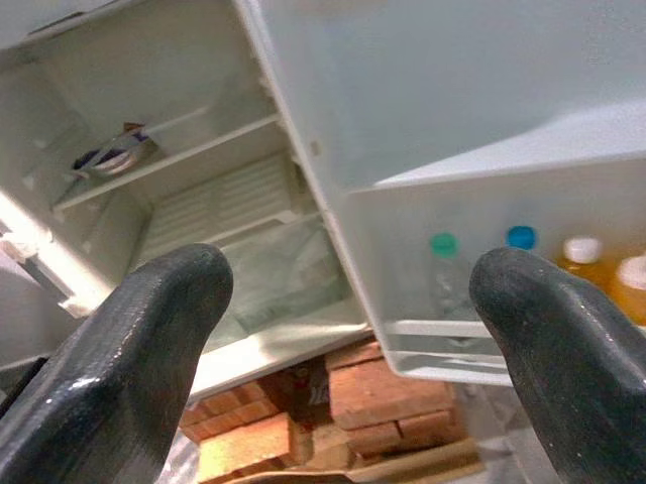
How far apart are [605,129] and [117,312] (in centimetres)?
41.9

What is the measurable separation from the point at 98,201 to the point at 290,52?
0.564 metres

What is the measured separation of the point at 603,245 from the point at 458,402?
1.818ft

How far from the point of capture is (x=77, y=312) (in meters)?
0.634

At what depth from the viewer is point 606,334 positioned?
2.42 inches

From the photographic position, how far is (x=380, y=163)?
444 mm

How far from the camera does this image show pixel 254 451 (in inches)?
33.85

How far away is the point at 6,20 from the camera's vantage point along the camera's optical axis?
502 millimetres

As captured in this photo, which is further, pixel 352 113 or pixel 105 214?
pixel 105 214

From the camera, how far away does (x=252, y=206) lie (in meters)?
0.751

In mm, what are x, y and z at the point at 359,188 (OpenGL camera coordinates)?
(35, 58, -435)

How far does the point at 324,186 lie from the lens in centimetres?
43.2

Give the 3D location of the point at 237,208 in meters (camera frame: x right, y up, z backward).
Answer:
(-0.166, 0.065, -0.765)

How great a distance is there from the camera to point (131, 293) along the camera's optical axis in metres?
0.070

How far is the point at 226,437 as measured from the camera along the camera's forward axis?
0.904 meters

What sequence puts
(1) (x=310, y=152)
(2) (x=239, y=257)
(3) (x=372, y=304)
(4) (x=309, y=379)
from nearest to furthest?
(1) (x=310, y=152), (3) (x=372, y=304), (2) (x=239, y=257), (4) (x=309, y=379)

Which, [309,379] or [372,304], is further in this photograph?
[309,379]

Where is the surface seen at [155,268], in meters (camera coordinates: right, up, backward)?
(-0.032, -0.005, -0.077)

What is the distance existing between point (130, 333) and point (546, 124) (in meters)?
0.425

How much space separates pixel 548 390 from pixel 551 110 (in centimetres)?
38.3

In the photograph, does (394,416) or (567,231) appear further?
(394,416)

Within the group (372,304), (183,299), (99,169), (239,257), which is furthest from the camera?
(239,257)

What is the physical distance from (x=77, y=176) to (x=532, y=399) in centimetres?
79.3
